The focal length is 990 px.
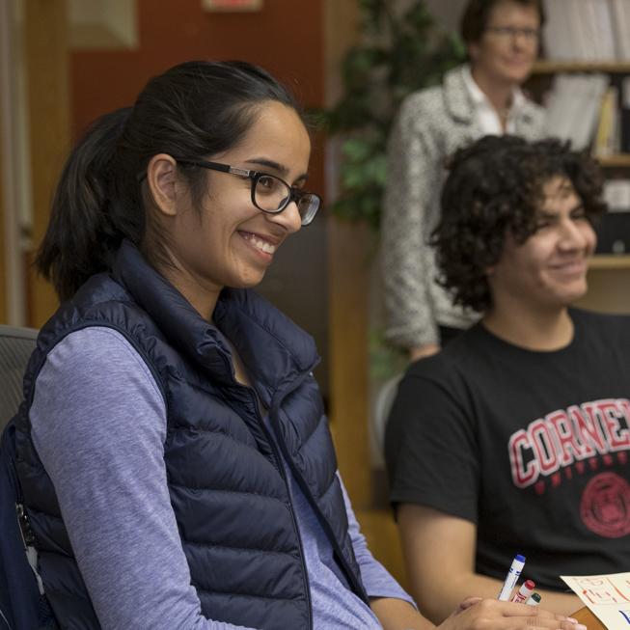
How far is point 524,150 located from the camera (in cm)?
187

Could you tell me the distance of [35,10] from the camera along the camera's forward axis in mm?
4598

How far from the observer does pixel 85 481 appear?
1.03 m

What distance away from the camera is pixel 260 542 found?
114 centimetres

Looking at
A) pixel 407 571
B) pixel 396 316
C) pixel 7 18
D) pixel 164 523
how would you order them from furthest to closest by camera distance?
pixel 7 18
pixel 396 316
pixel 407 571
pixel 164 523

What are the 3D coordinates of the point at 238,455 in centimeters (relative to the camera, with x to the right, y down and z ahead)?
(-9, 16, 114)

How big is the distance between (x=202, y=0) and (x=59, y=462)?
6382 mm

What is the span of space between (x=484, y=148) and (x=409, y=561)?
2.64 feet

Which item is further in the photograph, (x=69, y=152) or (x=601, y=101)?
(x=601, y=101)

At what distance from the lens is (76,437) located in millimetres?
1029

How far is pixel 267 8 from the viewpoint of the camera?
6891 mm

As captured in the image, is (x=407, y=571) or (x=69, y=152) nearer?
(x=69, y=152)

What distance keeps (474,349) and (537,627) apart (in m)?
0.73

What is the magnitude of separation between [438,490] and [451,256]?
0.51 metres

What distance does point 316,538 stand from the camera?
1290mm

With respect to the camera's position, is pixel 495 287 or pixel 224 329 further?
pixel 495 287

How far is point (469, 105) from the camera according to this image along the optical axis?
3012 millimetres

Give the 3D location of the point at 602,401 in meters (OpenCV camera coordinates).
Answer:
(0.50, 0.15, 1.72)

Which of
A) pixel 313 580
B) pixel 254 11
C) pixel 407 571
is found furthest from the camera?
pixel 254 11

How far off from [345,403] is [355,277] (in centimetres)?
54

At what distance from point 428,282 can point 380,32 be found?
131cm

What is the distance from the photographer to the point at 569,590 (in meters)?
1.51

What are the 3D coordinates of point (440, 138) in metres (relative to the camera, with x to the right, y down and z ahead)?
(0.38, -0.53, 2.98)
